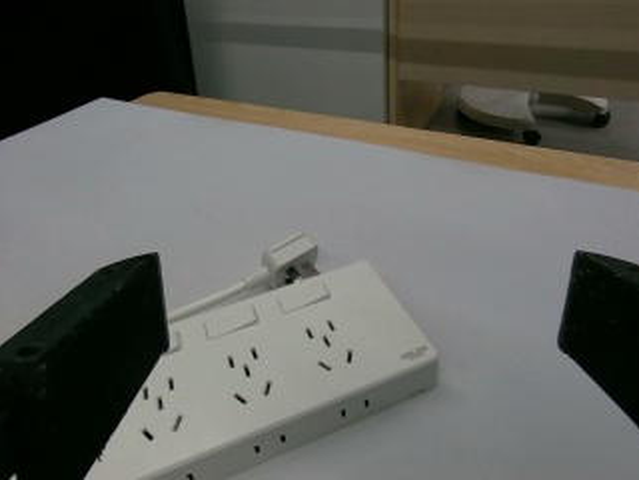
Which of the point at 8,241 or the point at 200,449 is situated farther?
the point at 8,241

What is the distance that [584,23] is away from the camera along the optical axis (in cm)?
116.8

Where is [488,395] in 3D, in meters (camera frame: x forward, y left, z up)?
(0.223, -0.087, -0.080)

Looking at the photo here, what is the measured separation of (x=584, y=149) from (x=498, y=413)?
1684mm

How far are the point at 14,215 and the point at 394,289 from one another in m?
0.37

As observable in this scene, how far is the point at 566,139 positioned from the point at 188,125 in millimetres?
1584

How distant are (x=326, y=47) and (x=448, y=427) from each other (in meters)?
1.51

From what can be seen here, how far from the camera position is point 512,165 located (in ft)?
1.41

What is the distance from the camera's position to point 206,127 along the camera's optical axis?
54.9 cm

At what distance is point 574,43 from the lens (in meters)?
1.20

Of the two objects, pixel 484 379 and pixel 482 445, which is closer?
pixel 482 445

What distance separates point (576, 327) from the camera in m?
0.09

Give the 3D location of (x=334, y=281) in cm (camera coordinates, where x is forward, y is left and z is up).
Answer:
(26.6, -0.9, -2.5)

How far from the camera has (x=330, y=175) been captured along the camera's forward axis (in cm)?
42.1

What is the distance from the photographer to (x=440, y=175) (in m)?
0.40

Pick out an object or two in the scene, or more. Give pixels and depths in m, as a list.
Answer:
- small label (416,351): 0.220 m

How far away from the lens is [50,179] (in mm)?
474

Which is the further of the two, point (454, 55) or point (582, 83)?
point (454, 55)
